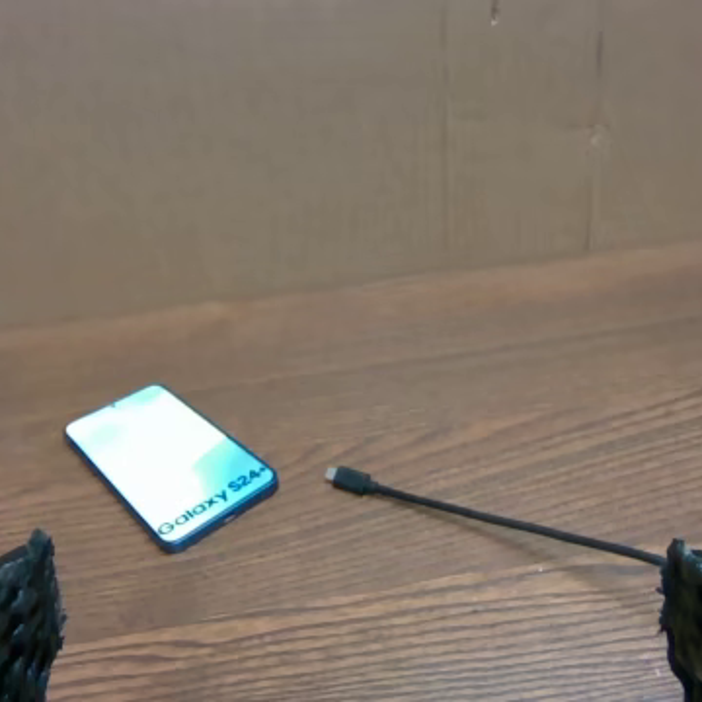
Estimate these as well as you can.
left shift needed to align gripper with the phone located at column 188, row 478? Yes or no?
Yes
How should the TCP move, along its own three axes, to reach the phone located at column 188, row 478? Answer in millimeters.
104 to the left; 159 down; 232 forward
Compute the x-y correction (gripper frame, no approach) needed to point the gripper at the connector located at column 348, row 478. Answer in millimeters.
9 to the left; 156 down
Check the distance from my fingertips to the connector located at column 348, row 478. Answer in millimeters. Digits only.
276
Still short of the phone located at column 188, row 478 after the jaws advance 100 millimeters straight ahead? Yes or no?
Yes
